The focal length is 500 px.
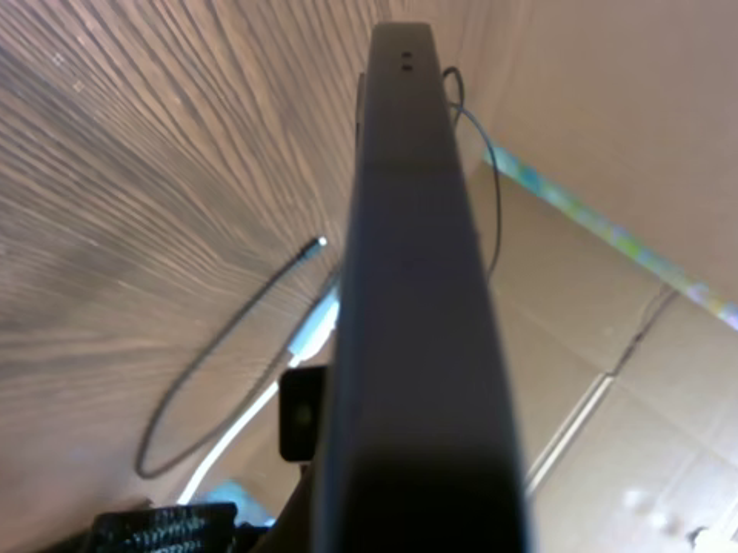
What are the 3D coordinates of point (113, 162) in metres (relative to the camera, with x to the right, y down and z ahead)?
(-0.108, -0.049, 0.210)

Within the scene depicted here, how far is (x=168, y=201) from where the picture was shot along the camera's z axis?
0.26m

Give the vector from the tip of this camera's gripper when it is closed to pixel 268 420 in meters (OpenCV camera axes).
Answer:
(-0.172, 0.213, 0.762)

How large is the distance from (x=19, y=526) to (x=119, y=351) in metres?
0.16

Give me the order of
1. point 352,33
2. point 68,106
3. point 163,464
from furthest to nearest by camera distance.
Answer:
point 163,464 > point 352,33 > point 68,106

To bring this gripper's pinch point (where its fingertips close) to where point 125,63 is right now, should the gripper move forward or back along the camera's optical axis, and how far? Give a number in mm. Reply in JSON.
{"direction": "forward", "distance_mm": 91}

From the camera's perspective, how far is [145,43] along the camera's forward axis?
0.19m

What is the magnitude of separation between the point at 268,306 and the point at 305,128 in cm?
21.3

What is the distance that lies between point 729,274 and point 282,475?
86.7 cm

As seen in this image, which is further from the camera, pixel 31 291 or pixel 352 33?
pixel 352 33

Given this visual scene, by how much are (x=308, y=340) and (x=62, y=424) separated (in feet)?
1.17

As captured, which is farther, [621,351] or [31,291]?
[621,351]

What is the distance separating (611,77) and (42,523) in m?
0.75

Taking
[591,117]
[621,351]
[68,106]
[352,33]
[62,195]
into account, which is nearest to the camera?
[68,106]

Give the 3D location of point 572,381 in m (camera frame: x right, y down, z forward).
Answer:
(0.384, 0.199, 0.941)

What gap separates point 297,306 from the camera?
0.57 metres

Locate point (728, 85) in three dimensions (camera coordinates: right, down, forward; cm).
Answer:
(38.9, -20.7, 53.8)

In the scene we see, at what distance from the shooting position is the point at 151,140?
8.70 inches

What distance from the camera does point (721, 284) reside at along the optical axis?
2.819 ft

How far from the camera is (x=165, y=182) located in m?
0.25

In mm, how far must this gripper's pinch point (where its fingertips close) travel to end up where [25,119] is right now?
161

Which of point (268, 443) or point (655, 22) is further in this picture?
point (268, 443)

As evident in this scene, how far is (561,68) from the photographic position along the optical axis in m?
0.67

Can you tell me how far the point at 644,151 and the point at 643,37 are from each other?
19.4 cm

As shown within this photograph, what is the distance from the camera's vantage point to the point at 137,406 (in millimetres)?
381

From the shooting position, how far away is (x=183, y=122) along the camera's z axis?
9.09 inches

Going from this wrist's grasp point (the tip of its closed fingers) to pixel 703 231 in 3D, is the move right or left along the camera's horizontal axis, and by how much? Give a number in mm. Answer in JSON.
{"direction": "right", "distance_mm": 518}
